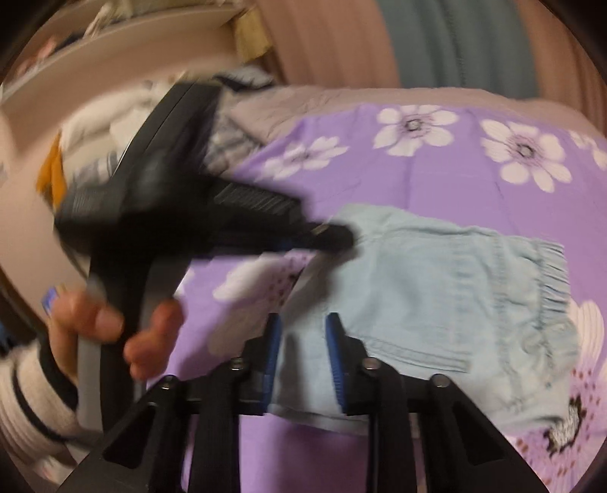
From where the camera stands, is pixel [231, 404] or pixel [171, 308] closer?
pixel [231, 404]
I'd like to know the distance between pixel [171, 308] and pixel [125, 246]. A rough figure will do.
approx. 4 cm
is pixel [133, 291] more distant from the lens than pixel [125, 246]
yes
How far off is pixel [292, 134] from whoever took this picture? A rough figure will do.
approx. 65 cm
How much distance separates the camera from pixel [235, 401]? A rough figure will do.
approx. 6 cm
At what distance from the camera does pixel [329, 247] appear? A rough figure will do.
approx. 16 cm
